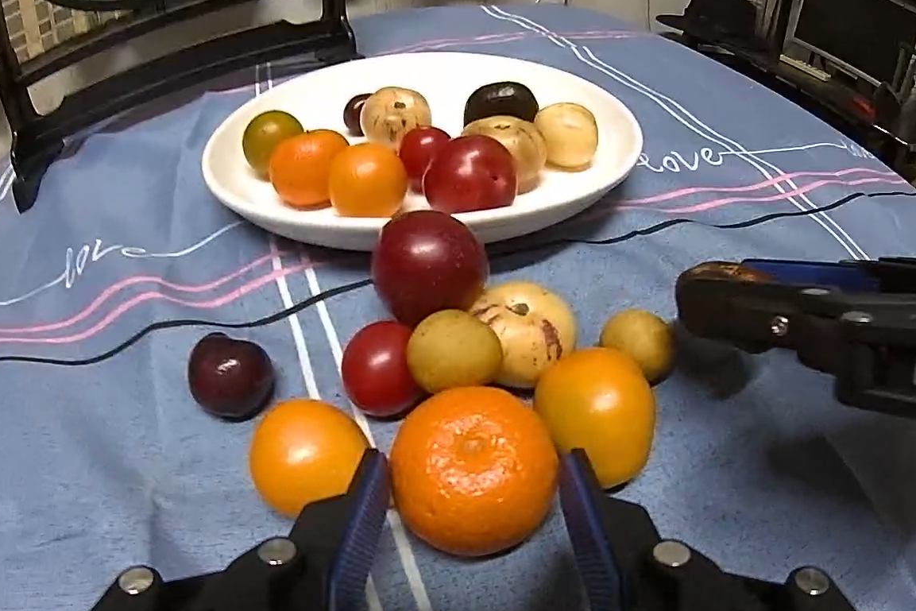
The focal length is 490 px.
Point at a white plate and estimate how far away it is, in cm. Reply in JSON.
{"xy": [447, 79], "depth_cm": 34.1}
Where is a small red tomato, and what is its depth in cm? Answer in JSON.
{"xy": [376, 377], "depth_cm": 15.0}
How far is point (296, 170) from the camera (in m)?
0.218
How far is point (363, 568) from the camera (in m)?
0.091
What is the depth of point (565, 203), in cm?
19.2
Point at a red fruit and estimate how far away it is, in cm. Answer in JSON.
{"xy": [430, 262], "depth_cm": 15.0}
